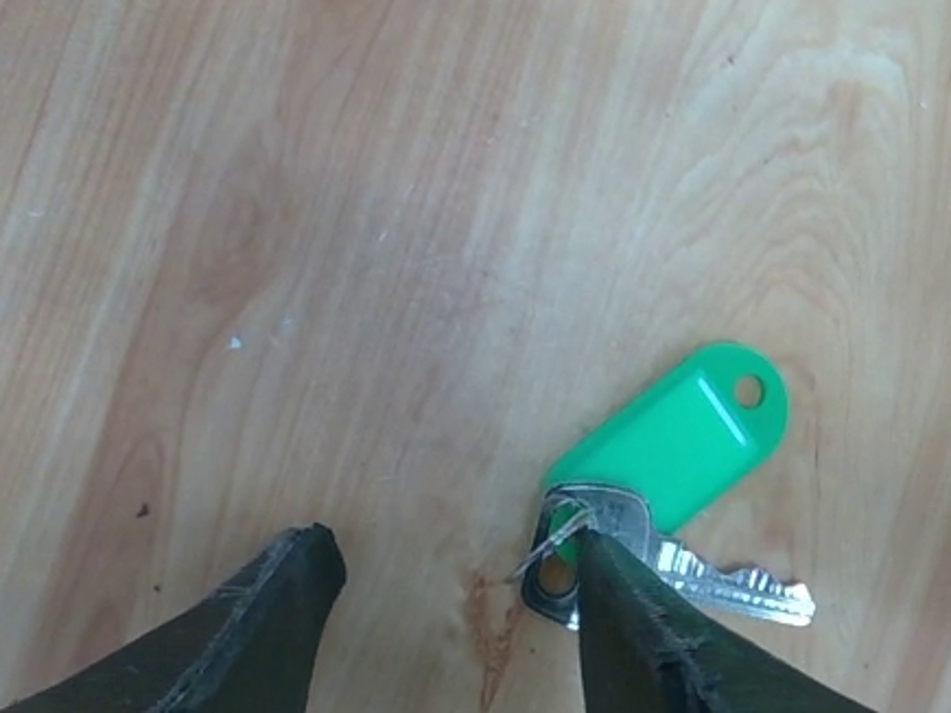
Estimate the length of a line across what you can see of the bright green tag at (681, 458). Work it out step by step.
Real size: about 2.1 cm
Edges: (636, 400), (714, 500)
Size in pixels = sqrt((714 - 636)^2 + (500 - 400)^2) = 127 px
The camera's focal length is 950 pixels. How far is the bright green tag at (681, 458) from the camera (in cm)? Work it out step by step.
Depth = focal length * real size / size in pixels = 950 * 2.1 / 127 = 15.7 cm
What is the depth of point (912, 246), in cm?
16.7
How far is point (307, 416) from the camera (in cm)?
15.4
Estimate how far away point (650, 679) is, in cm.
9.7
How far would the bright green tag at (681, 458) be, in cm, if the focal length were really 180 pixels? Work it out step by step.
Depth = focal length * real size / size in pixels = 180 * 2.1 / 127 = 3.0 cm
